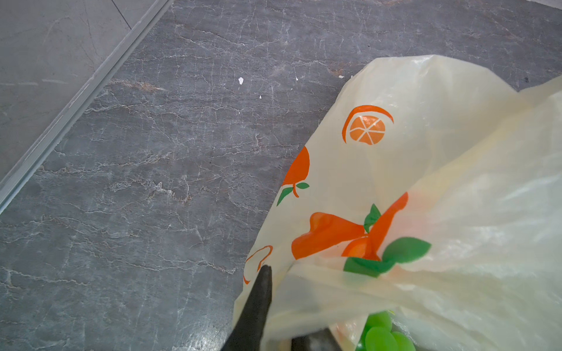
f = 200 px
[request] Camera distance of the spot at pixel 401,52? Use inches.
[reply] Around 10.9 inches
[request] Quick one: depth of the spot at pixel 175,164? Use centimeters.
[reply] Around 21.1 centimeters
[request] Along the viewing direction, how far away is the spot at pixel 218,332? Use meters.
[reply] Around 0.166 meters
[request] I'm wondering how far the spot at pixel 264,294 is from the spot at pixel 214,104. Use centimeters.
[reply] Around 21.4 centimeters
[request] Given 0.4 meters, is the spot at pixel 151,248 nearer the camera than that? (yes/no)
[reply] Yes
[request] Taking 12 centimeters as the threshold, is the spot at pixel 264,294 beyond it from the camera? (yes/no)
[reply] No
